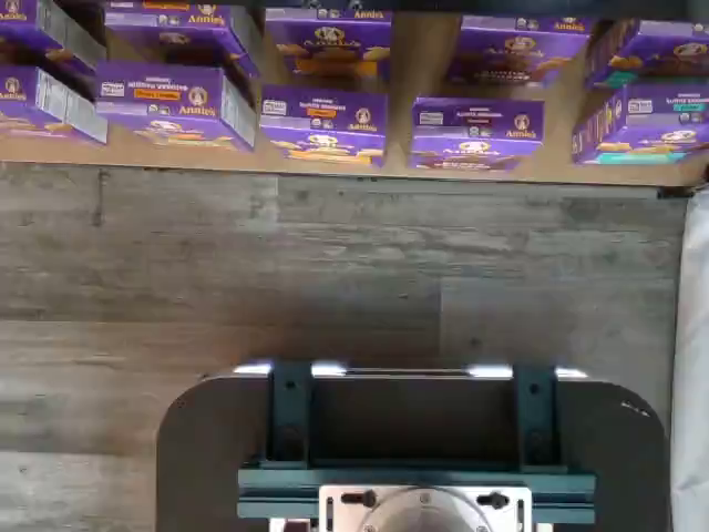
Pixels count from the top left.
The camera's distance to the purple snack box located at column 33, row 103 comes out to 0.733 m.
